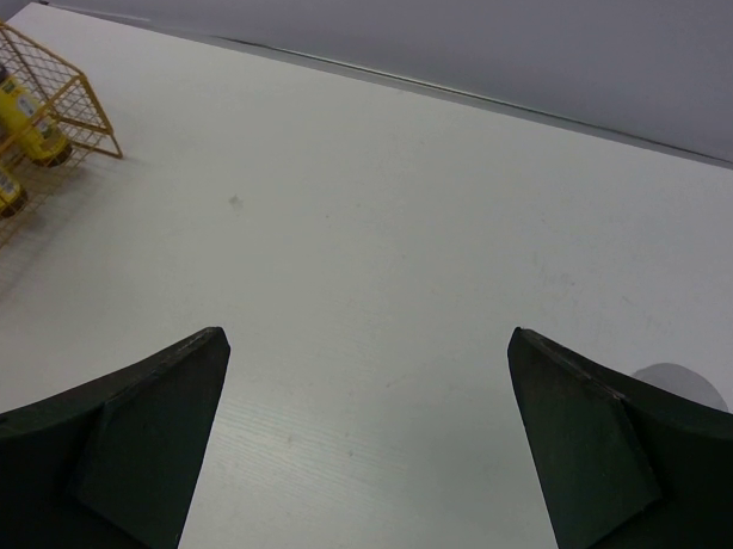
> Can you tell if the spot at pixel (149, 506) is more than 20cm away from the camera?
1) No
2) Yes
1)
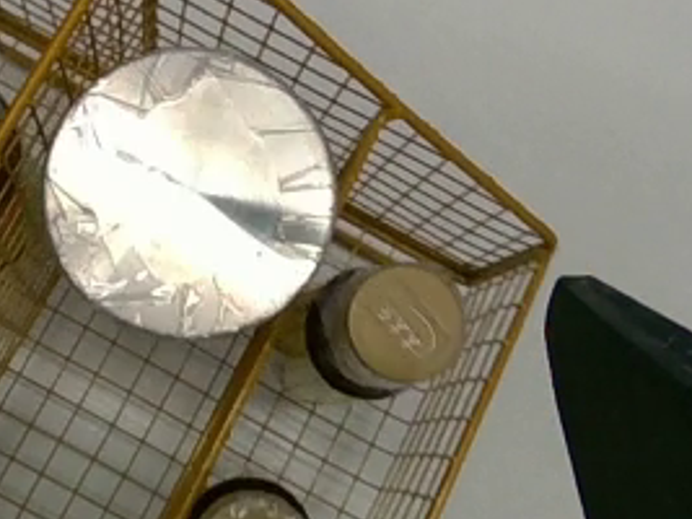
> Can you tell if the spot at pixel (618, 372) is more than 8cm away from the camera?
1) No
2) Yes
2)
